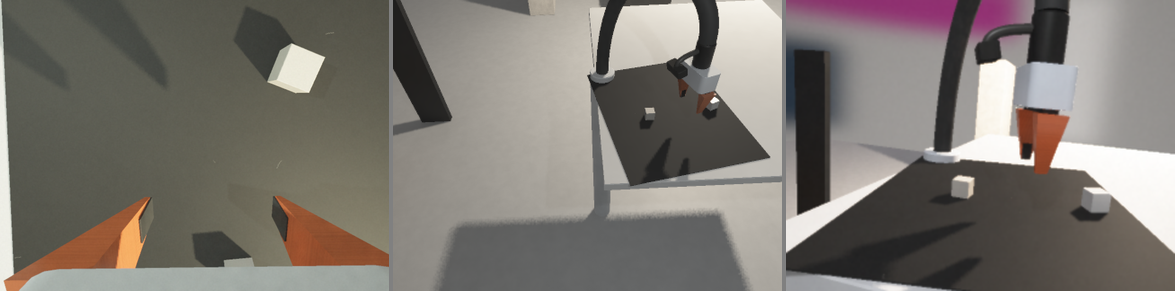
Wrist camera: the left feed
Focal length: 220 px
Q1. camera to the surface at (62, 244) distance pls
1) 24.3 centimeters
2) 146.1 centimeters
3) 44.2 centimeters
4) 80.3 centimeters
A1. 1

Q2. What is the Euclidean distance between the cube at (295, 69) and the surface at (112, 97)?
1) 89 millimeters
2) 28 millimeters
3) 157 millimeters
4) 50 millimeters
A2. 3

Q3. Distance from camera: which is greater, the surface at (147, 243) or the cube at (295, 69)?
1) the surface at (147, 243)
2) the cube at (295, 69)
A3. 1

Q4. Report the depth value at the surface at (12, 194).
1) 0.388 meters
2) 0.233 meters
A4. 2

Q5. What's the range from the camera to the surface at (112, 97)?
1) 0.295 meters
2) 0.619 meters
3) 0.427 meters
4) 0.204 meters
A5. 4

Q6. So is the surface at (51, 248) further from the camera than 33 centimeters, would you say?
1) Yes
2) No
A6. 2

